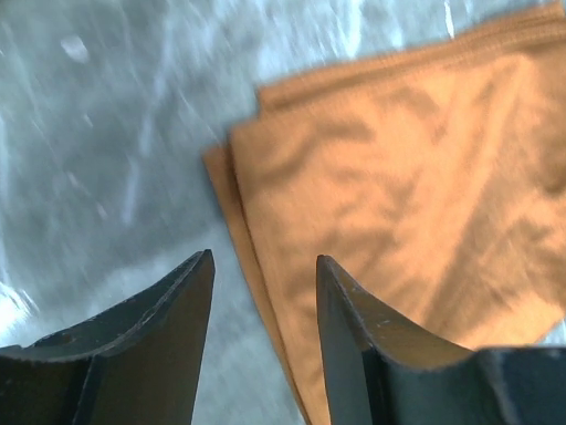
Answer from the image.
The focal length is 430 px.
What depth does the camera see the spot at 395,330 at, in cm? Number only.

8.4

What depth does the camera see the spot at 276,310 at, in cm? Number only.

21.6

What depth does the camera see the spot at 178,214 at, in cm? Number only.

18.3

What depth does the camera see the spot at 255,199 at, in cm? Number only.

19.9

